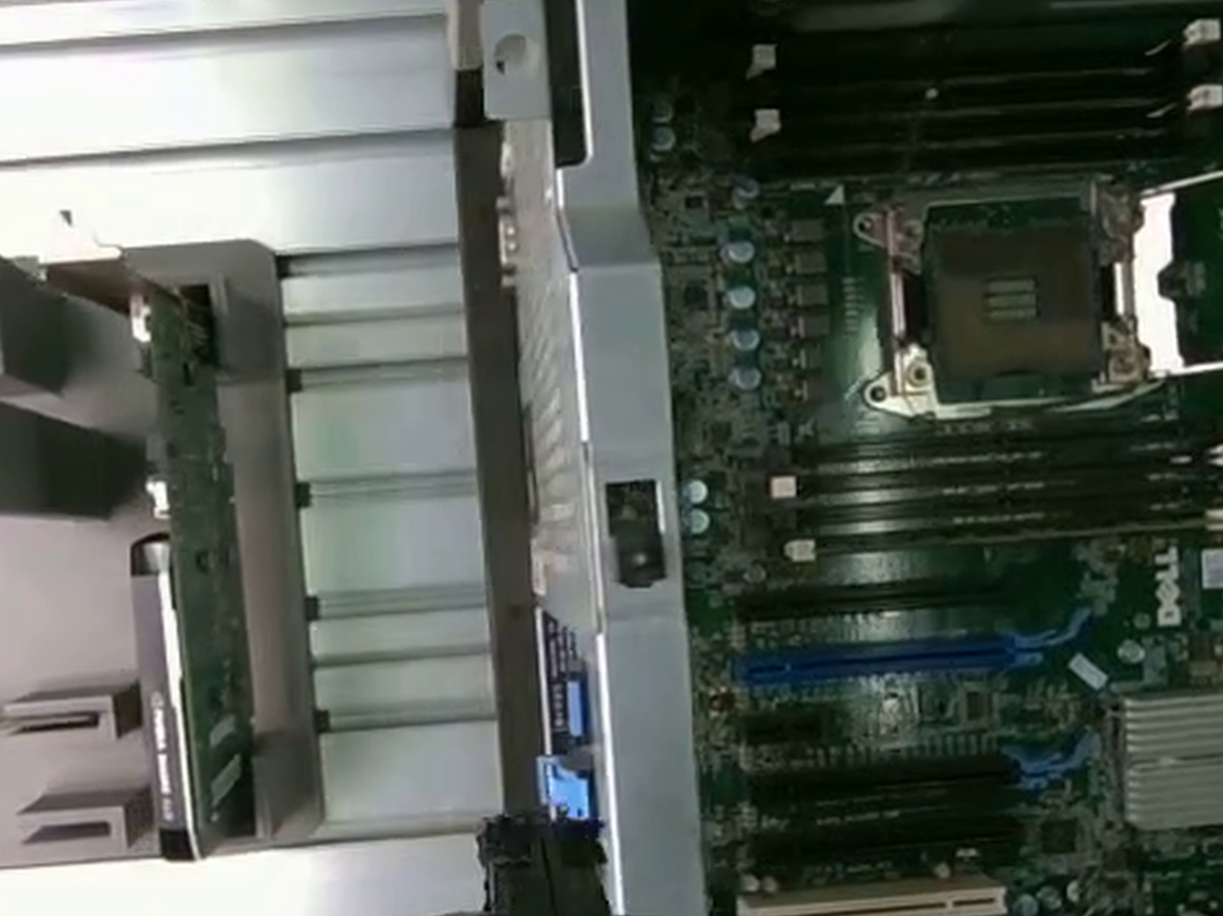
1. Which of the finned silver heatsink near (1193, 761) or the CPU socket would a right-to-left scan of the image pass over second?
the CPU socket
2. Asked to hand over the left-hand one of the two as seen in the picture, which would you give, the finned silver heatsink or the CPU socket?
the CPU socket
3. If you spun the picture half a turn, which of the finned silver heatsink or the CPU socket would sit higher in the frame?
the finned silver heatsink
